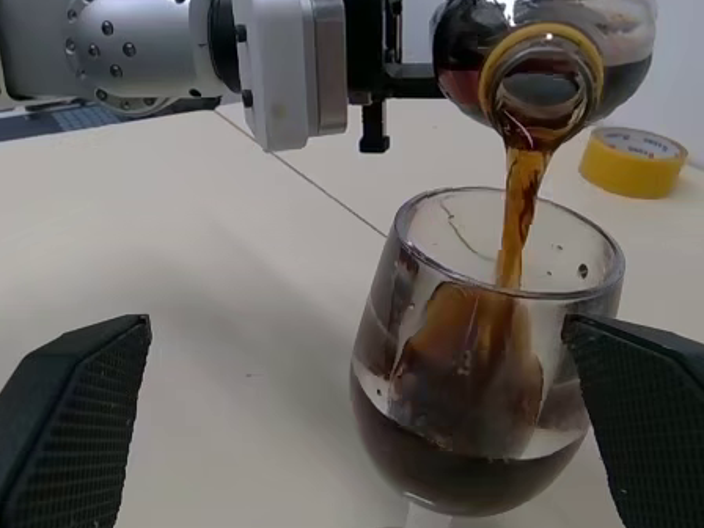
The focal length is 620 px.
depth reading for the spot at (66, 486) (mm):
65
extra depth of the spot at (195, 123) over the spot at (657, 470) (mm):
595
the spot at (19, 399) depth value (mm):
66
